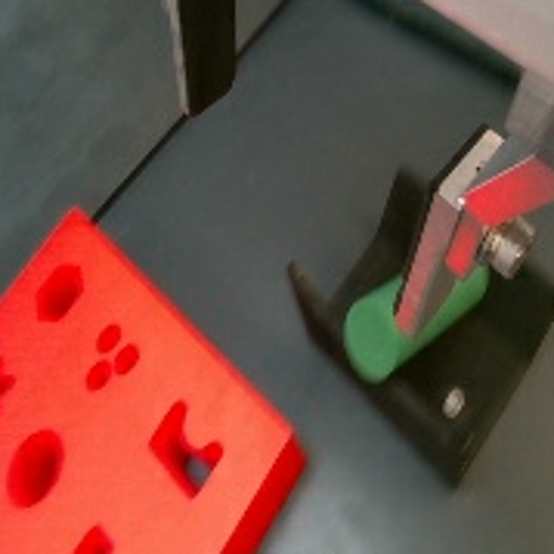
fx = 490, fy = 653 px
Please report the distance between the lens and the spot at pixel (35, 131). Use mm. 406 millimetres
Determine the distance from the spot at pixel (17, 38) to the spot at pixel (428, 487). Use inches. 16.0 inches
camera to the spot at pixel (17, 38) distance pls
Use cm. 39.6 centimetres
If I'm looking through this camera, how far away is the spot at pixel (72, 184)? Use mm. 420 millimetres
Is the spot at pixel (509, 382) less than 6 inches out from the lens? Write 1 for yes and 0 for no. 0
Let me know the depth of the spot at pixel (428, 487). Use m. 0.291 metres
